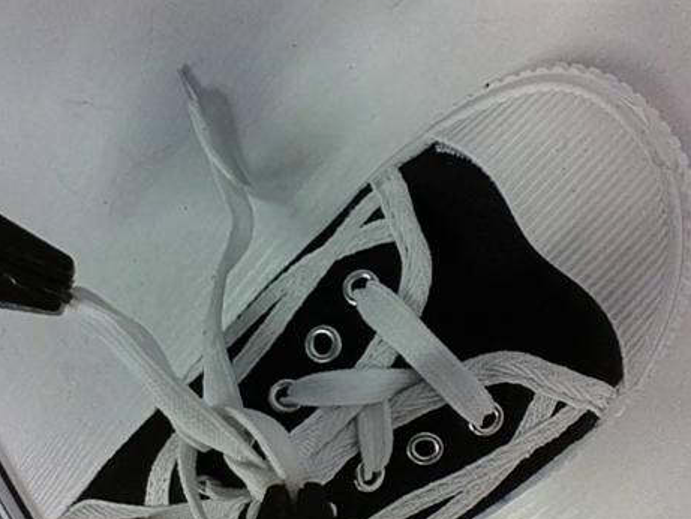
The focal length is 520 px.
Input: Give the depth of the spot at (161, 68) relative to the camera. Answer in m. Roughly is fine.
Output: 0.20
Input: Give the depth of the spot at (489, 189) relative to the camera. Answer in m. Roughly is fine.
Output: 0.12
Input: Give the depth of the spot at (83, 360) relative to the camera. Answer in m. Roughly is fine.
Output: 0.22
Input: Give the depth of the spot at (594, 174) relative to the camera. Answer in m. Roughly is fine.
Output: 0.11
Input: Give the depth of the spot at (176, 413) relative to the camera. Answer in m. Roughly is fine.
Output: 0.10
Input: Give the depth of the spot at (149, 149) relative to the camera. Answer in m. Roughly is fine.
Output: 0.21
